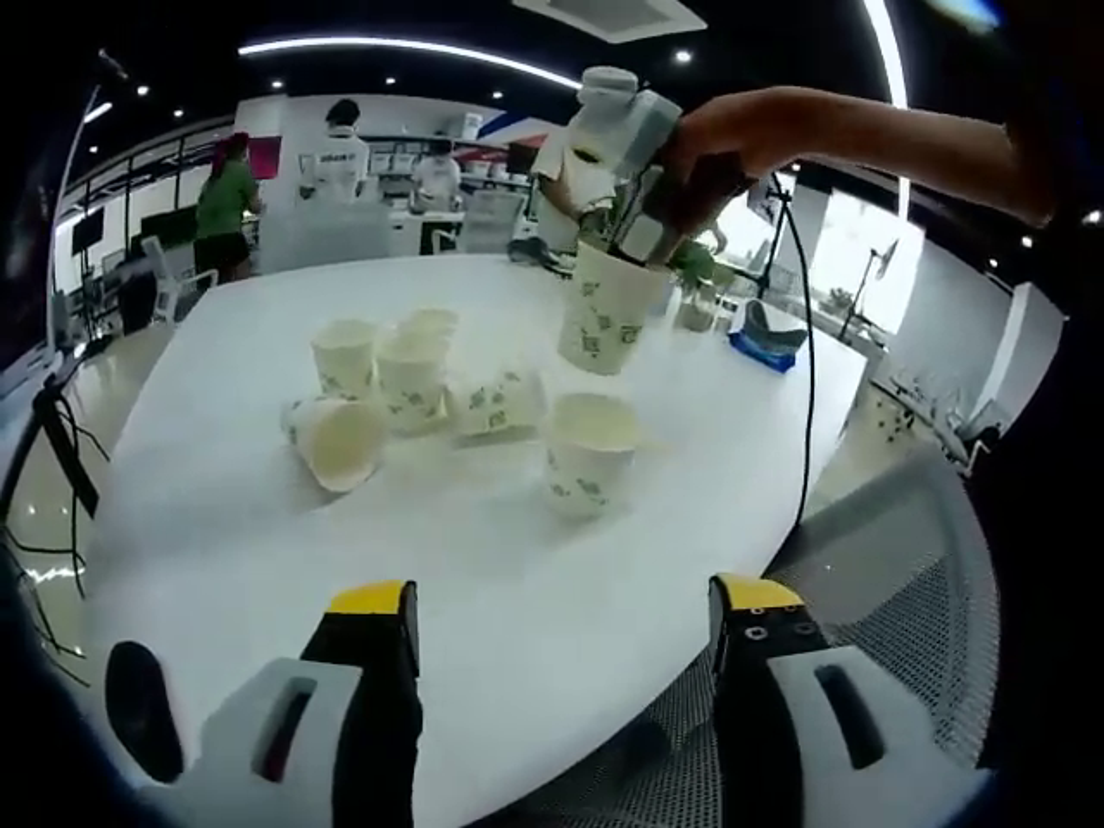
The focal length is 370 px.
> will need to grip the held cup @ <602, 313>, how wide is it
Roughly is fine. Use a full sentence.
To fit around the held cup @ <602, 313>, the fingers should spread 6 cm.
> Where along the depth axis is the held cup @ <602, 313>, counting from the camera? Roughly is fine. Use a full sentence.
In camera coordinates, the held cup @ <602, 313> has a depth of 25 cm.
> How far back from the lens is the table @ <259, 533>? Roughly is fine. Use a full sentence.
In camera coordinates, the table @ <259, 533> has a depth of 19 cm.
